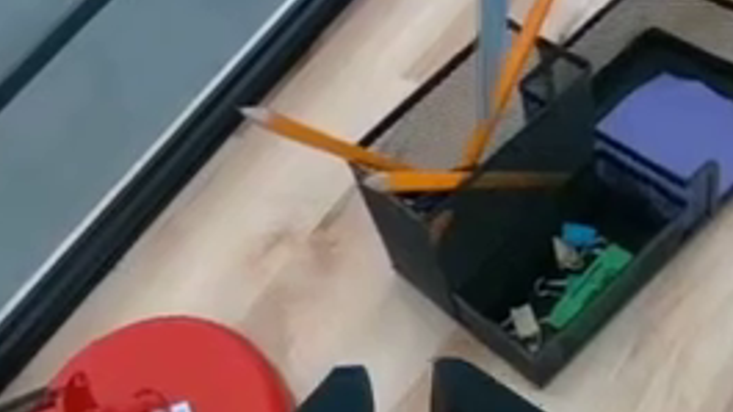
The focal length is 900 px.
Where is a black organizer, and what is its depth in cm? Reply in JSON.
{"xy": [468, 239], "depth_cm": 41.6}
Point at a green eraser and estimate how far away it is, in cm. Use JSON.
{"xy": [609, 264], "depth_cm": 42.3}
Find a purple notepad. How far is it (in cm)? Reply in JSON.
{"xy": [679, 125], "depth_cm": 46.1}
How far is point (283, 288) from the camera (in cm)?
49.1
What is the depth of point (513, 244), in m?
0.445
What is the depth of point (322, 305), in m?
0.478
